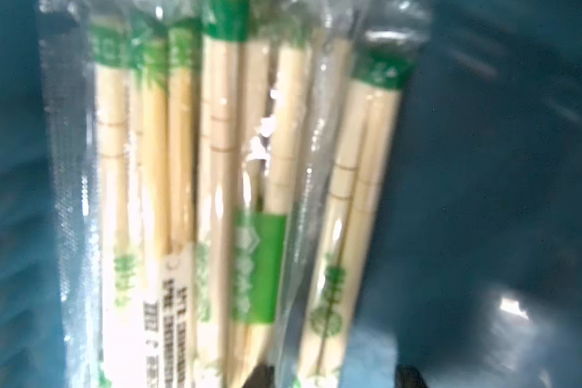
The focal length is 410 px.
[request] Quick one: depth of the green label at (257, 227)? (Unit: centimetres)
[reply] About 8.4 centimetres.
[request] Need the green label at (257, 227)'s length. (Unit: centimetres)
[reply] My estimate is 2.5 centimetres.
